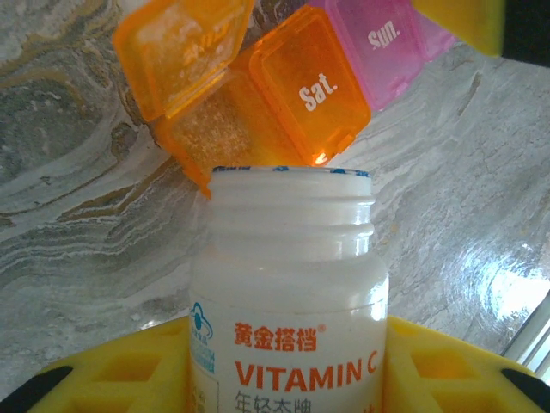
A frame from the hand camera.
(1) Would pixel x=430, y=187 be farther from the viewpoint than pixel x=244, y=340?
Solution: yes
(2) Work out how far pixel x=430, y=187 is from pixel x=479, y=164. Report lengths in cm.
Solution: 4.0 cm
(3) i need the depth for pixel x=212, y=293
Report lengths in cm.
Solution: 6.7 cm
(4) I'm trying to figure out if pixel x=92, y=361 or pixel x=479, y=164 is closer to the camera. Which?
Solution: pixel x=92, y=361
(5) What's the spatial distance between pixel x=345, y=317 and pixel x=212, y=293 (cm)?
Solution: 2.6 cm
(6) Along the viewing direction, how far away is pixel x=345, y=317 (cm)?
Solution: 6.4 cm
